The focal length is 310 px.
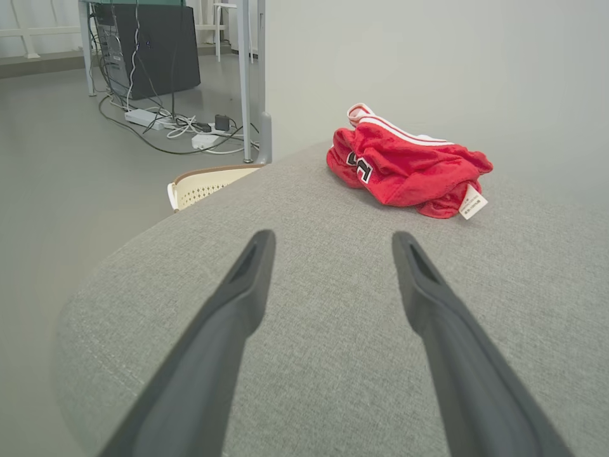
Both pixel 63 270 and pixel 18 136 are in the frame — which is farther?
pixel 18 136

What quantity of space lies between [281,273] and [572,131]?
27.10 inches

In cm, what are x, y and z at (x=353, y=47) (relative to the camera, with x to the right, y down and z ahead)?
(12.0, -45.1, 74.6)

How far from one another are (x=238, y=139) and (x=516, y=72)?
3.733ft

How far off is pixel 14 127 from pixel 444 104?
1.97 meters

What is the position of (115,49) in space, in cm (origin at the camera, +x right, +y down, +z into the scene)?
(-98.5, -93.6, 167.9)

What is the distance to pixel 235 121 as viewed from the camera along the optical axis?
62.39 inches

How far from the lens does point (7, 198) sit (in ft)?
3.63

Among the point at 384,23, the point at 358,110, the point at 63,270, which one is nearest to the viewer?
the point at 358,110

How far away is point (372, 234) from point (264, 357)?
0.14 meters

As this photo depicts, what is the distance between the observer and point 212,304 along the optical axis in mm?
78

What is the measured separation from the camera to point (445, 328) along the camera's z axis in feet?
0.22

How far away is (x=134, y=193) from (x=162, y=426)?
4.013ft

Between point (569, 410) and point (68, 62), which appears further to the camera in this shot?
point (68, 62)

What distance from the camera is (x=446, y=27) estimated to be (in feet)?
2.01

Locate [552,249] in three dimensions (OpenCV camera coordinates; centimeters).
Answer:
(23.1, 2.1, 26.1)

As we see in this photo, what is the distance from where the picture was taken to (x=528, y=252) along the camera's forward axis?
0.844 ft

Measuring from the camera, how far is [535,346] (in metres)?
0.19

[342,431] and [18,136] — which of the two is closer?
[342,431]

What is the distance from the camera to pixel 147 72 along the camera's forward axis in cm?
179.2

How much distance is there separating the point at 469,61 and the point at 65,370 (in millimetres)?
789

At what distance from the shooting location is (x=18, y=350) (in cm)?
64.6

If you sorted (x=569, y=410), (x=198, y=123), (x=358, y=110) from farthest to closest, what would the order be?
1. (x=198, y=123)
2. (x=358, y=110)
3. (x=569, y=410)
